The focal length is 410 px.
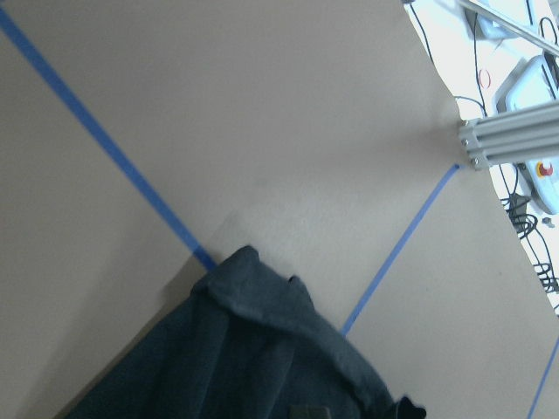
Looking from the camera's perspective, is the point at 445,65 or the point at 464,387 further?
the point at 445,65

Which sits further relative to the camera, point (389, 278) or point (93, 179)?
point (389, 278)

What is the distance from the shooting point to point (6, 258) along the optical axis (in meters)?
0.264

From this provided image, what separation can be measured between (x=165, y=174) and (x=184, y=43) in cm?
11.5

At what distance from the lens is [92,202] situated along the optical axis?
29.5cm

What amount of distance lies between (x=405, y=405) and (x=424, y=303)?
125 millimetres

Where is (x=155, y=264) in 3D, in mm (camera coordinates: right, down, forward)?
(-97, 41, 317)

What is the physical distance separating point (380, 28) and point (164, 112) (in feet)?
0.973

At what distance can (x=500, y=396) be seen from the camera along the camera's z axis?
22.88 inches

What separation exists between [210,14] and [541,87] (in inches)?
32.68

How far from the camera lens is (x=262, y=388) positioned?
33.0 cm

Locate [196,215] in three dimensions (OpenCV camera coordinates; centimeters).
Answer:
(-6.9, 0.3, 33.9)

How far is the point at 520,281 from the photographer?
0.632 m

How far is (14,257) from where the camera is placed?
26.6 cm

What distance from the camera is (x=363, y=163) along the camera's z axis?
453 millimetres

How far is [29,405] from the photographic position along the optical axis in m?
0.264

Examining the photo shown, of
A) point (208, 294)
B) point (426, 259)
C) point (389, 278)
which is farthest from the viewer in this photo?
point (426, 259)

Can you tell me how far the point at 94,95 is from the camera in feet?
0.988

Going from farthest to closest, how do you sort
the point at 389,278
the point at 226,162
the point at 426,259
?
the point at 426,259
the point at 389,278
the point at 226,162

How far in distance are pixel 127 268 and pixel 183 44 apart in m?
0.192

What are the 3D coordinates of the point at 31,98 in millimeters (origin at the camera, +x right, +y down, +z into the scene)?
(-171, -78, 277)

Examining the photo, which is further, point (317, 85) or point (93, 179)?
point (317, 85)

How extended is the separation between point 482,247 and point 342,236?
26.9cm
